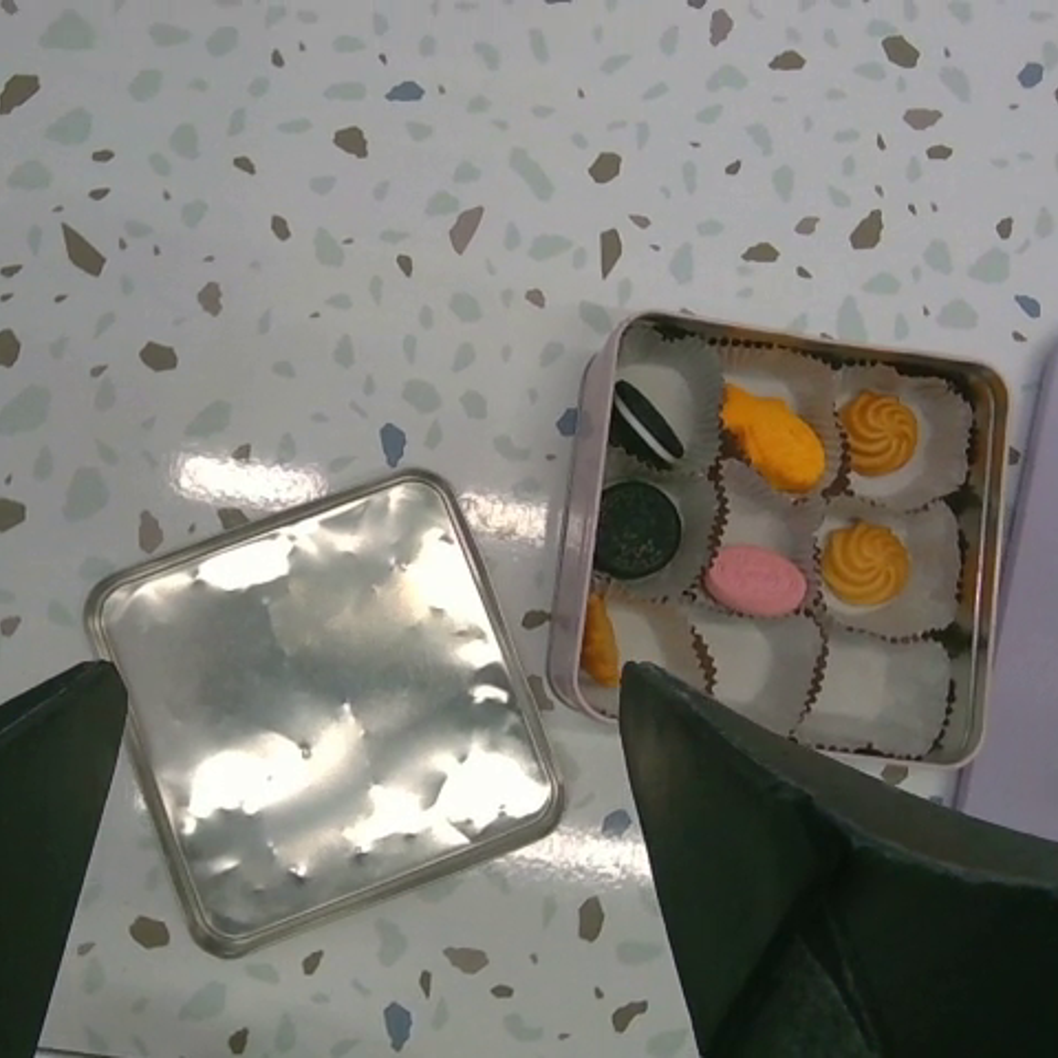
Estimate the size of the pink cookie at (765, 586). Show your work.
Physical size: about 4.2 cm
Opposite edges: (712, 560), (799, 603)
Size in pixels = sqrt((799 - 712)^2 + (603 - 560)^2) = 97 px
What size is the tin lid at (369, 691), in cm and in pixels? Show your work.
Physical size: about 18.5 cm
Opposite edges: (142, 778), (509, 638)
Size in pixels = sqrt((509 - 142)^2 + (778 - 638)^2) = 393 px
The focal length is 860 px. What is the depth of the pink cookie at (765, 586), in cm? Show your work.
Depth = focal length * physical size / size in pixels = 860 * 4.2 / 97 = 37.2 cm
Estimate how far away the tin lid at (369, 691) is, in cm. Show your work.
Depth = focal length * physical size / size in pixels = 860 * 18.5 / 393 = 40.5 cm
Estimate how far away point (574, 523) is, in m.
0.405
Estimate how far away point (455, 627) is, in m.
0.414
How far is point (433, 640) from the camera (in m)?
0.413
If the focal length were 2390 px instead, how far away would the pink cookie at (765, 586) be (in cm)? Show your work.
Depth = focal length * physical size / size in pixels = 2390 * 4.2 / 97 = 103.5 cm
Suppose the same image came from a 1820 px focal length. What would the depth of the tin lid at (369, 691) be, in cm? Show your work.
Depth = focal length * physical size / size in pixels = 1820 * 18.5 / 393 = 85.7 cm
